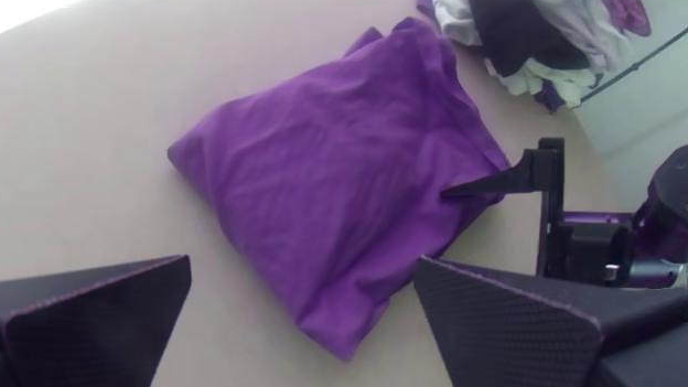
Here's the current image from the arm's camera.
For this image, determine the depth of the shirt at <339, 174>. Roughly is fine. 26 centimeters
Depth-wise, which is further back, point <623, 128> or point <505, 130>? point <623, 128>
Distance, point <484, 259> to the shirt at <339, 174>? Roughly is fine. 21 centimeters
